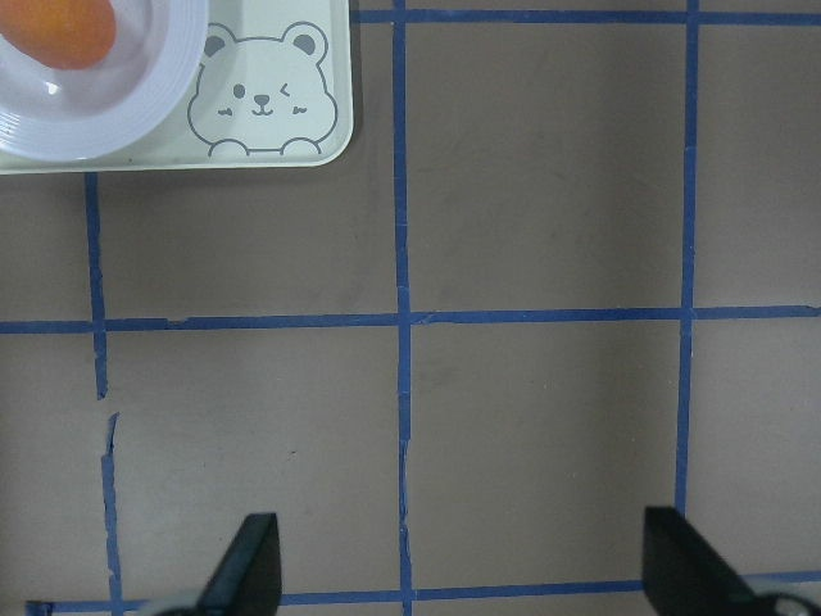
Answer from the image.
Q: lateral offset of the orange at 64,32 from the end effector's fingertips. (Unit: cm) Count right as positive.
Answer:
-24.7
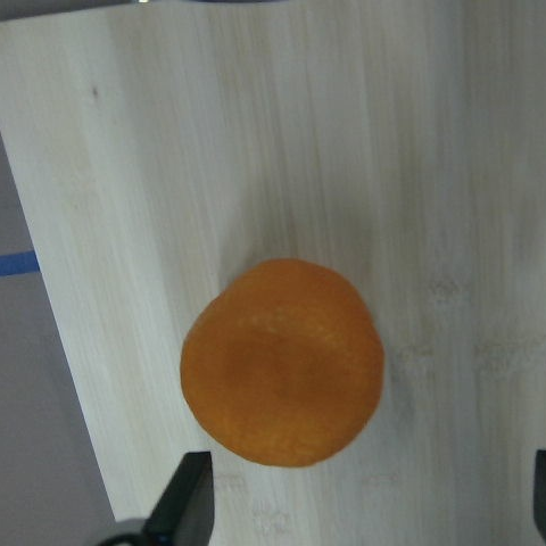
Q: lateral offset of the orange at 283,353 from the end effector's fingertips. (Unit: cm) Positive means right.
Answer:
-2.7
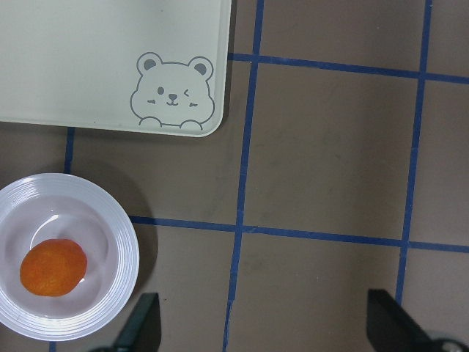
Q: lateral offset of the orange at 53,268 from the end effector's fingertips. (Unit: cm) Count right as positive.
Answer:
-23.4
